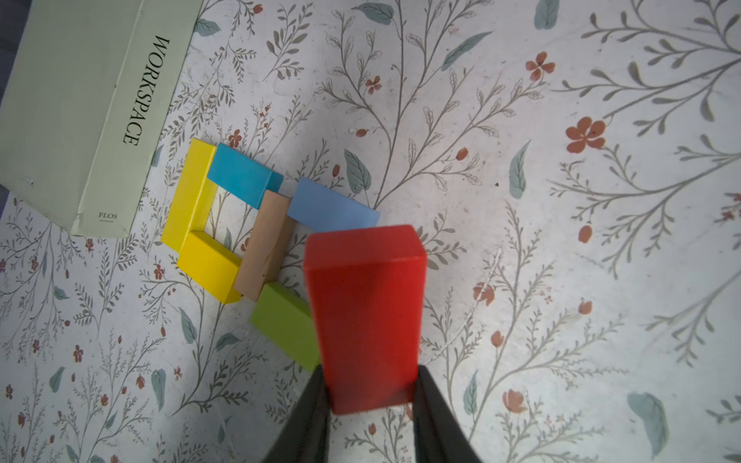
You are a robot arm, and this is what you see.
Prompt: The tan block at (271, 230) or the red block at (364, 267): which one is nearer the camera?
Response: The red block sits closer.

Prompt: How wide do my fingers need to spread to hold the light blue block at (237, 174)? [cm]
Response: 2.9 cm or so.

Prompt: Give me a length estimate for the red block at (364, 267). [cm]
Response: 5.9 cm or so.

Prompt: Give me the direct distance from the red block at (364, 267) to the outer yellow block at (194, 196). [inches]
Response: About 8.2 in.

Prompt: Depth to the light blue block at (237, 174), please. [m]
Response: 0.200 m.

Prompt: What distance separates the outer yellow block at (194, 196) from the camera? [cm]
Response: It's 21.4 cm away.

